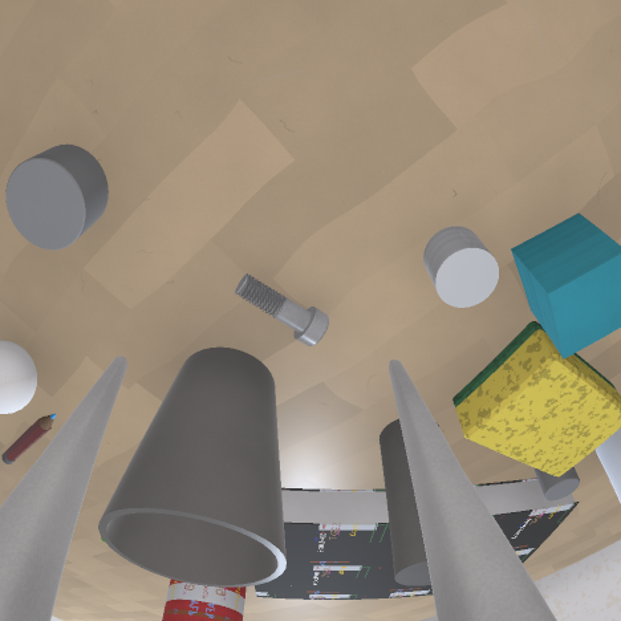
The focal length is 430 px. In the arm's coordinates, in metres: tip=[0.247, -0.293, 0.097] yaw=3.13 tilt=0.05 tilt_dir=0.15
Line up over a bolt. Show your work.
Bolt: at (285, 311)
Where the gripper would land: (269, 280)
Offset right in the image ≈ 0.007 m
Offset up in the image ≈ -0.007 m
Image right, in the arm's axes = (cos(yaw), sin(yaw)) = (cos(3.13), sin(3.13)) = (-1.000, 0.012)
Image up, in the arm's axes = (-sin(yaw), cos(yaw)) = (-0.012, -1.000)
Move = offset right × image right + offset up × image up = 0.007 × (-1.000, 0.012) + (-0.007) × (-0.012, -1.000) = (-0.007, 0.007) m
New position = tip + move = (0.247, -0.293) + (-0.007, 0.007) = (0.240, -0.286) m
Distance to move = √((-0.007)² + 0.007²) = 0.010 m
Lined up already (within 0.02 m)? 0.010 < 0.02, so yes
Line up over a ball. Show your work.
Ball: at (3, 377)
Where the gripper would land: (269, 280)
Offset right in the image ≈ -0.133 m
Offset up in the image ≈ -0.041 m
Image right, in the arm's axes = (cos(yaw), sin(yaw)) = (cos(3.13), sin(3.13)) = (-1.000, 0.012)
Image up, in the arm's axes = (-sin(yaw), cos(yaw)) = (-0.012, -1.000)
Move = offset right × image right + offset up × image up = -0.133 × (-1.000, 0.012) + (-0.041) × (-0.012, -1.000) = (0.133, 0.039) m
New position = tip + move = (0.247, -0.293) + (0.133, 0.039) = (0.380, -0.254) m
Distance to move = √(0.133² + 0.039²) = 0.139 m
Lined up already (within 0.02 m)? 0.139 ≥ 0.02, so no
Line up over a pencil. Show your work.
Pencil: at (28, 438)
Where the gripper would land: (269, 280)
Offset right in the image ≈ -0.165 m
Offset up in the image ≈ -0.119 m
Image right, in the arm's axes = (cos(yaw), sin(yaw)) = (cos(3.13), sin(3.13)) = (-1.000, 0.012)
Image up, in the arm's axes = (-sin(yaw), cos(yaw)) = (-0.012, -1.000)
Move = offset right × image right + offset up × image up = -0.165 × (-1.000, 0.012) + (-0.119) × (-0.012, -1.000) = (0.166, 0.117) m
New position = tip + move = (0.247, -0.293) + (0.166, 0.117) = (0.413, -0.176) m
Distance to move = √(0.166² + 0.117²) = 0.203 m
Lined up already (within 0.02 m)? 0.203 ≥ 0.02, so no
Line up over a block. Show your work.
Block: at (575, 283)
Where the gripper would land: (269, 280)
Offset right in the image ≈ 0.111 m
Offset up in the image ≈ 0.025 m
Image right, in the arm's axes = (cos(yaw), sin(yaw)) = (cos(3.13), sin(3.13)) = (-1.000, 0.012)
Image up, in the arm's axes = (-sin(yaw), cos(yaw)) = (-0.012, -1.000)
Move = offset right × image right + offset up × image up = 0.111 × (-1.000, 0.012) + 0.025 × (-0.012, -1.000) = (-0.111, -0.024) m
New position = tip + move = (0.247, -0.293) + (-0.111, -0.024) = (0.136, -0.317) m
Distance to move = √((-0.111)² + (-0.024)²) = 0.114 m
Lined up already (within 0.02 m)? 0.114 ≥ 0.02, so no
